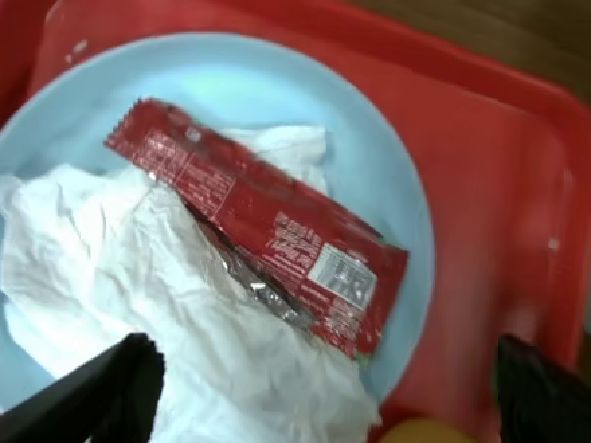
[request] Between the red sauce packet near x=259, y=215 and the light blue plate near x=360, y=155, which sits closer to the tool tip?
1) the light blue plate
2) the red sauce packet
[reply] 2) the red sauce packet
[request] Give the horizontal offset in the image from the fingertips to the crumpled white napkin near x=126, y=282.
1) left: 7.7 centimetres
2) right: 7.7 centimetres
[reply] 1) left: 7.7 centimetres
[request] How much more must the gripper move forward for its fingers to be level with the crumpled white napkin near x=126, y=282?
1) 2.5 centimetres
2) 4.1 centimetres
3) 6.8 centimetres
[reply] 3) 6.8 centimetres
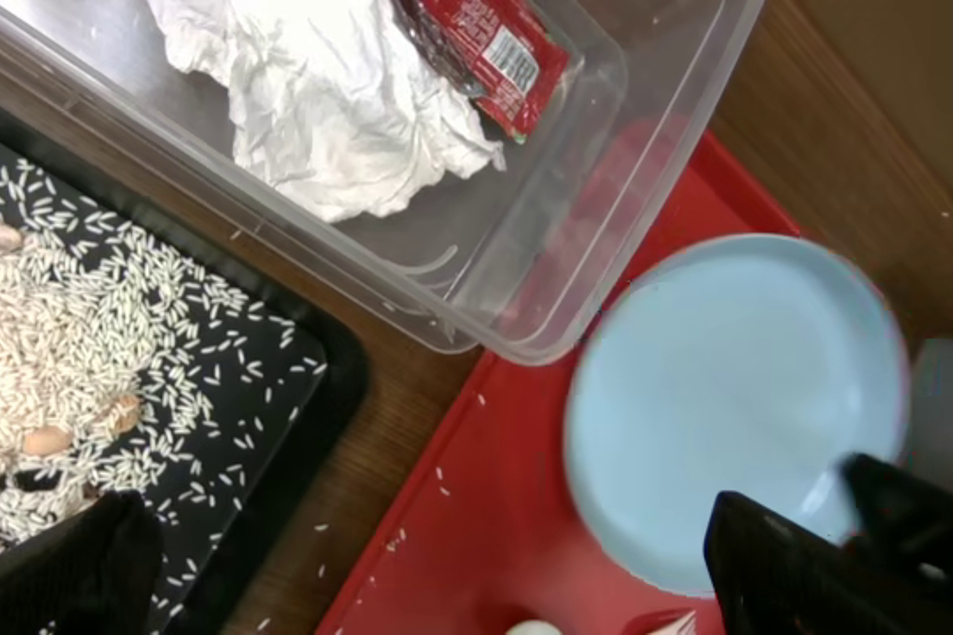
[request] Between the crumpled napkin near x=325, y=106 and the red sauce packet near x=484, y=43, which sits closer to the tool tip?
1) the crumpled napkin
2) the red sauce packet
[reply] 1) the crumpled napkin
